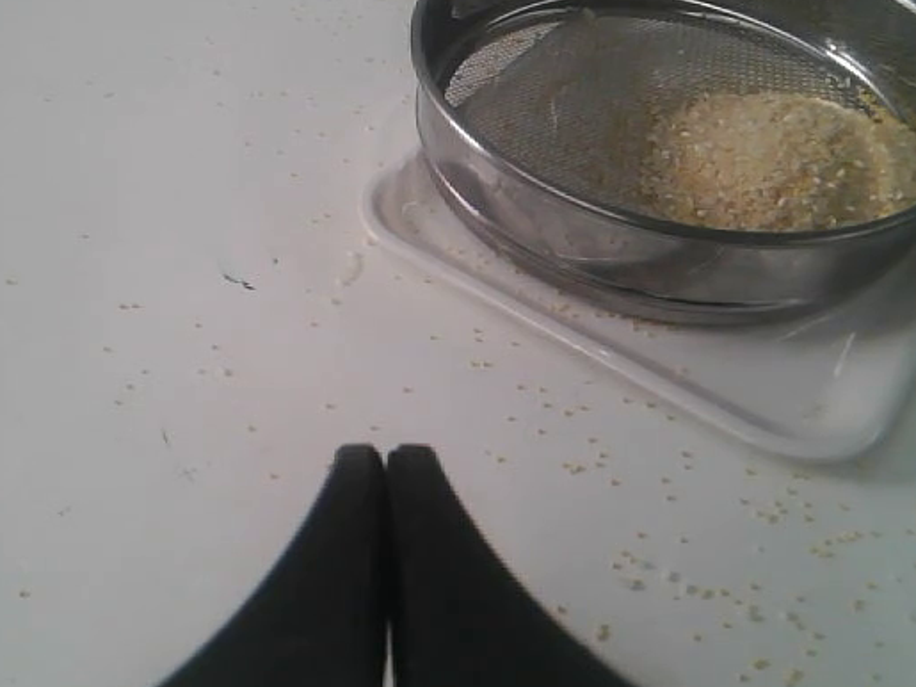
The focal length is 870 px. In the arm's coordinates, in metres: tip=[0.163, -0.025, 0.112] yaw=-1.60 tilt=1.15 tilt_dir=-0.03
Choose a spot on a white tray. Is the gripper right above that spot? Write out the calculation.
White tray: pixel (801, 404)
Going straight down, the gripper lands: below the image
Gap right in the image ≈ 0.135 m
Gap up in the image ≈ 0.106 m
Image right, in the arm's axes = (cos(yaw), sin(yaw)) = (cos(-1.60), sin(-1.60)) = (-0.029, -1.000)
Image up, in the arm's axes = (-sin(yaw), cos(yaw)) = (1.000, -0.029)
Move = gap right × image right + gap up × image up = 0.135 × (-0.029, -1.000) + 0.106 × (1.000, -0.029) = (0.102, -0.138) m
Target = tip + move = (0.163, -0.025) + (0.102, -0.138) = (0.265, -0.163) m
Distance to move = √(0.102² + (-0.138)²) = 0.172 m
Lined up (within 0.02 m)? 0.172 ≥ 0.02, so no
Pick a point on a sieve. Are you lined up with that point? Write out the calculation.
Sieve: pixel (676, 102)
Going straight down, the gripper lands: below the image
Gap right in the image ≈ 0.130 m
Gap up in the image ≈ 0.256 m
Image right, in the arm's axes = (cos(yaw), sin(yaw)) = (cos(-1.60), sin(-1.60)) = (-0.029, -1.000)
Image up, in the arm's axes = (-sin(yaw), cos(yaw)) = (1.000, -0.029)
Move = gap right × image right + gap up × image up = 0.130 × (-0.029, -1.000) + 0.256 × (1.000, -0.029) = (0.252, -0.137) m
Target = tip + move = (0.163, -0.025) + (0.252, -0.137) = (0.415, -0.162) m
Distance to move = √(0.252² + (-0.137)²) = 0.287 m
Lined up (within 0.02 m)? 0.287 ≥ 0.02, so no
